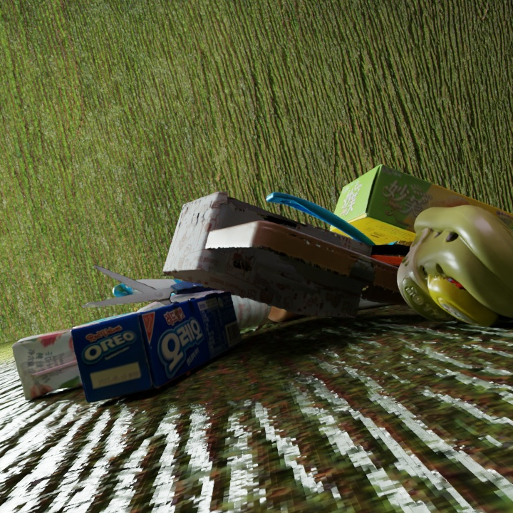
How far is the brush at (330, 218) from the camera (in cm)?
78.5
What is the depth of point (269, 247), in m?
0.565
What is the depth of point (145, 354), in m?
0.516
